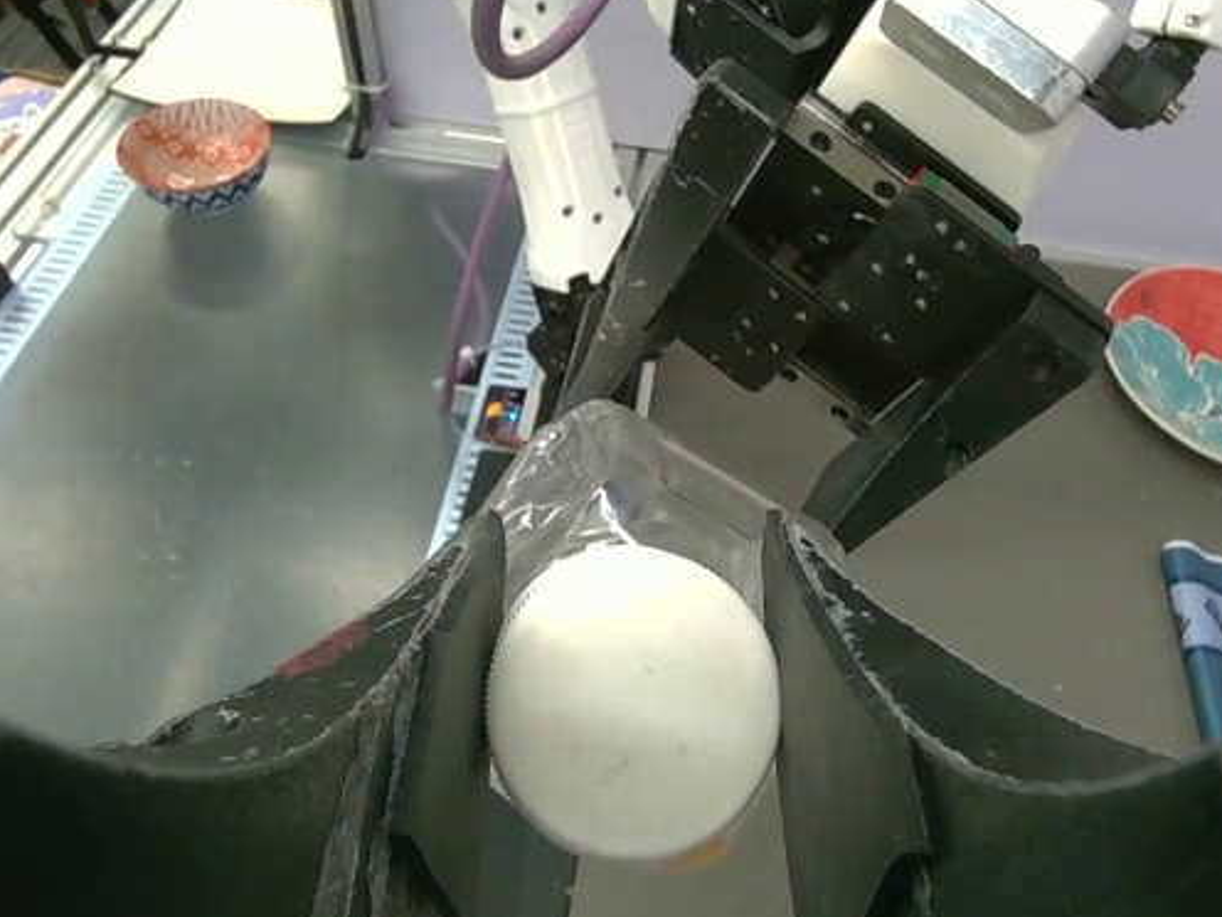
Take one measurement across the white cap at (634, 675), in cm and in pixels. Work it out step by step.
Real size: about 3.8 cm
Opposite edges: (634, 546), (634, 861)
Apparent size = 861 - 546 = 315 px
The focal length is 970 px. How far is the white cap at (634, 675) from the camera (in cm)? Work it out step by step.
Depth = focal length * real size / apparent size = 970 * 3.8 / 315 = 11.7 cm
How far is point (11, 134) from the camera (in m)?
1.244
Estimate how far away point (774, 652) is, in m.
0.095
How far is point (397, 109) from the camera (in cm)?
89.0
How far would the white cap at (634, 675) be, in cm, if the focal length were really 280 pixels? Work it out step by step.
Depth = focal length * real size / apparent size = 280 * 3.8 / 315 = 3.4 cm
